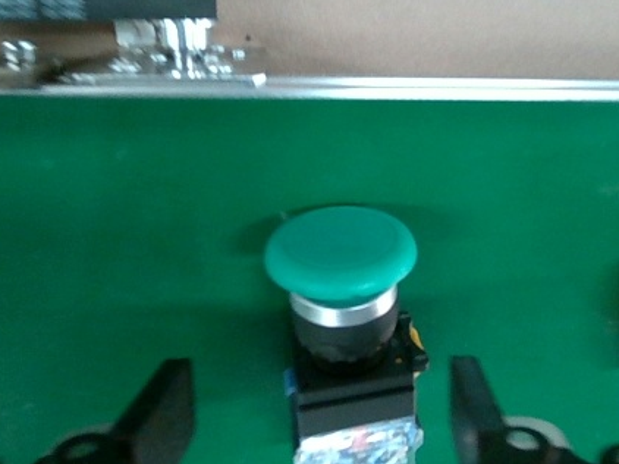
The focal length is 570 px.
Camera distance of the green button @ (341, 263)? The green button @ (341, 263) is at a depth of 0.147 meters.
teleop check: sideways distance from claw to the green button @ (341, 263)? Seen from the wrist camera, the green button @ (341, 263) is offset from the fingertips by 0.006 meters to the right.
